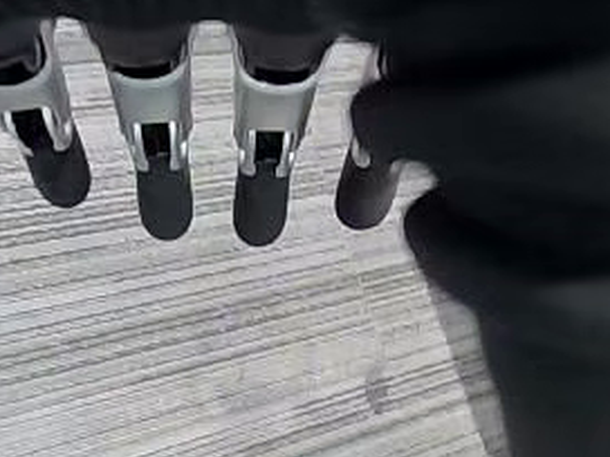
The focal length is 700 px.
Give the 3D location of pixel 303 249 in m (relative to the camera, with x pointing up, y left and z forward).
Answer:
(-0.021, 0.002, 0.672)

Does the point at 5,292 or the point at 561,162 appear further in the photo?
the point at 5,292

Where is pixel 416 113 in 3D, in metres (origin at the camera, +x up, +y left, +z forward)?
(0.009, -0.009, 0.061)

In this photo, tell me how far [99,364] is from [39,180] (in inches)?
15.98

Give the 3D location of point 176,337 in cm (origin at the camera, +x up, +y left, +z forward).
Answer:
(-9.3, 11.1, 58.4)

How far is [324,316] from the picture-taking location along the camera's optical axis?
657mm

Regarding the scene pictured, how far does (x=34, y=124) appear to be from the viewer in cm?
14.7

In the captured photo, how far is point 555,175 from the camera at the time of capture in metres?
0.053

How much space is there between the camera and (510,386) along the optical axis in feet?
0.211

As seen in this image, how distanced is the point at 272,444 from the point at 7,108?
0.500m

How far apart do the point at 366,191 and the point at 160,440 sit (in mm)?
440

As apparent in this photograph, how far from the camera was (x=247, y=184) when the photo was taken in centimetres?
18.7

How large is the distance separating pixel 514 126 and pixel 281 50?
3.11 inches

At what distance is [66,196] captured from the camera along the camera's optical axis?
0.181 m

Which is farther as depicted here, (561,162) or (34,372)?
(34,372)

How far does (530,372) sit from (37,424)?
1.710ft

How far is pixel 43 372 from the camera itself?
525 millimetres

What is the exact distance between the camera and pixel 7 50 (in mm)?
112

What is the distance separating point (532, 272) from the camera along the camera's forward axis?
5.7 centimetres

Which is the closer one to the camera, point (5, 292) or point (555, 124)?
point (555, 124)

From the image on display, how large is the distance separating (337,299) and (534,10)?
2.049 ft
